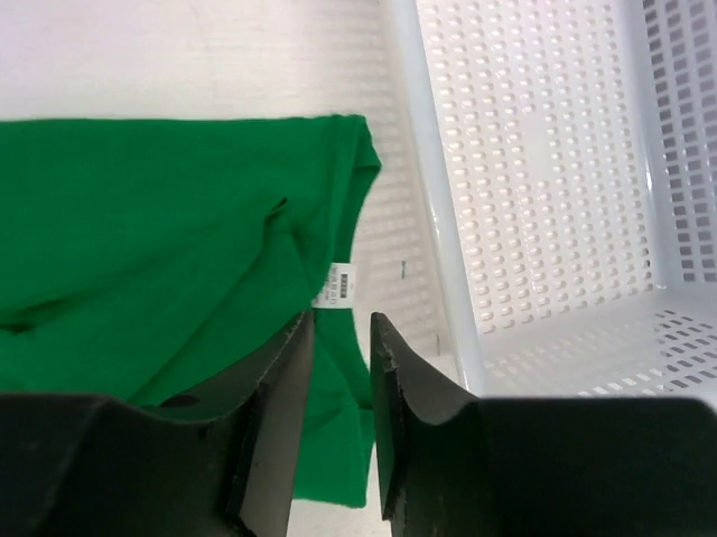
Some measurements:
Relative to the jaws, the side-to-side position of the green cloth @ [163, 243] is 11.4 cm left.
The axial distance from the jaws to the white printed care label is 9.6 cm.
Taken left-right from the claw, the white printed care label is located 0.9 cm left.
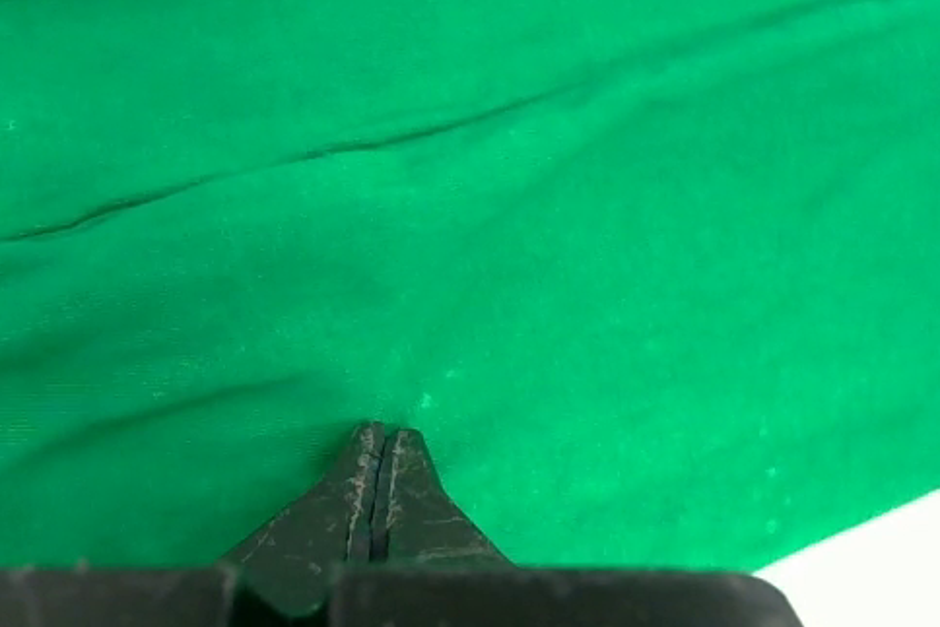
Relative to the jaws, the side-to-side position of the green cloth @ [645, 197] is 5.1 cm right.
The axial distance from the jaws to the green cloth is 4.0 cm.
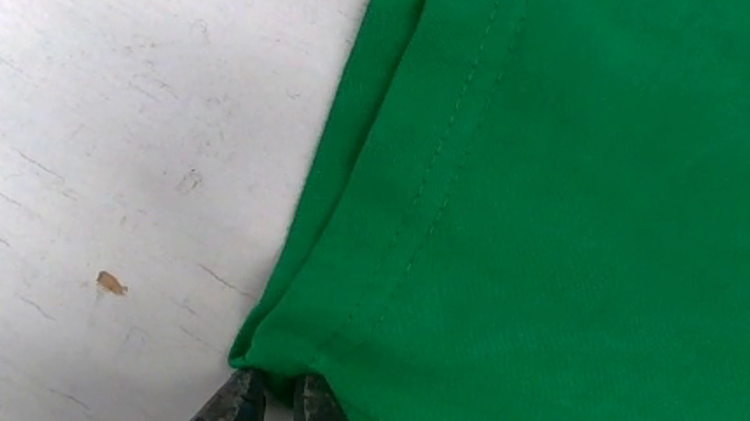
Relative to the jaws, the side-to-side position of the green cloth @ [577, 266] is 6.3 cm right.
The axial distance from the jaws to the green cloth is 1.7 cm.
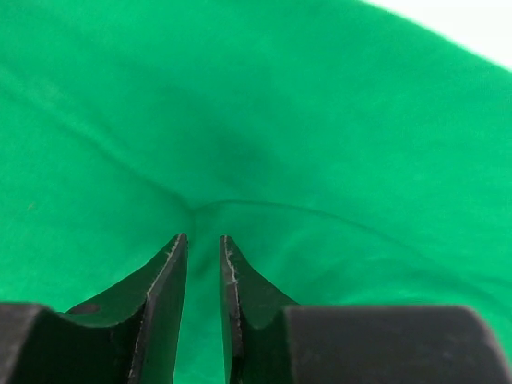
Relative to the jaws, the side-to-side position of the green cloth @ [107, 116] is 5.0 cm left.
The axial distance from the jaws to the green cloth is 6.8 cm.
